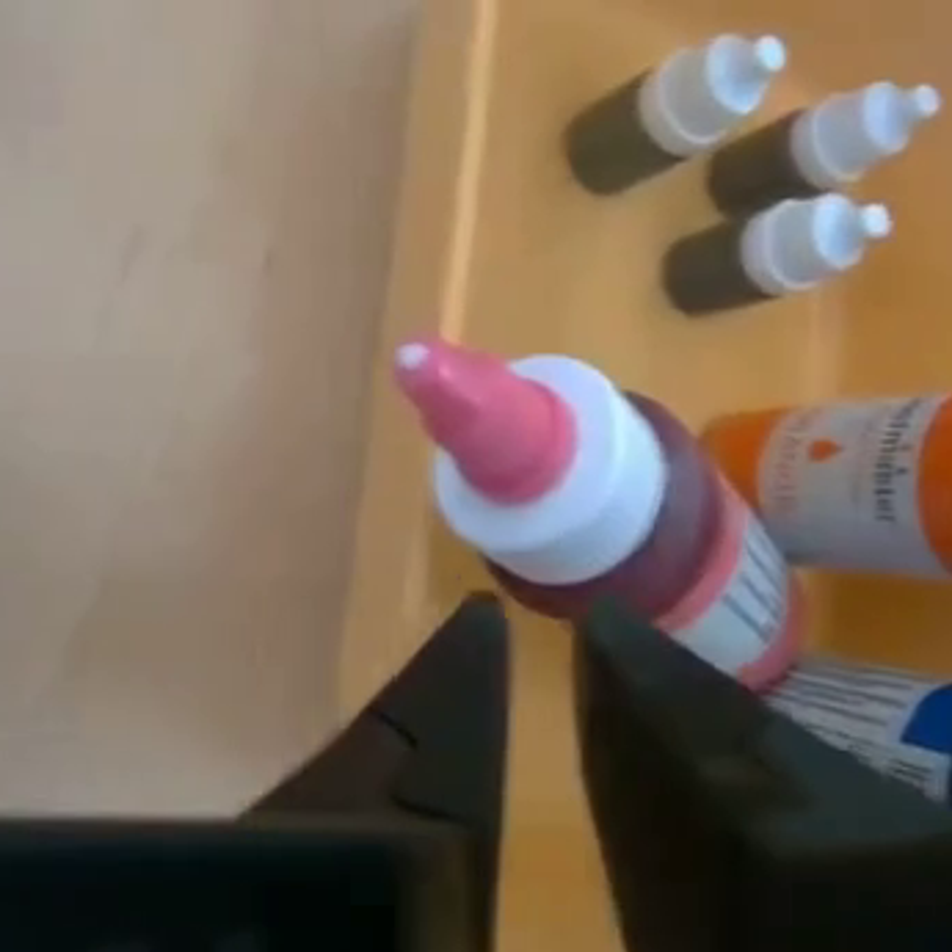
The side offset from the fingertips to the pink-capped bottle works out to 7 millimeters right.
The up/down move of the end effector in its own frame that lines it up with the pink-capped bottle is 17 millimeters up.
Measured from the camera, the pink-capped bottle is 110 millimeters away.
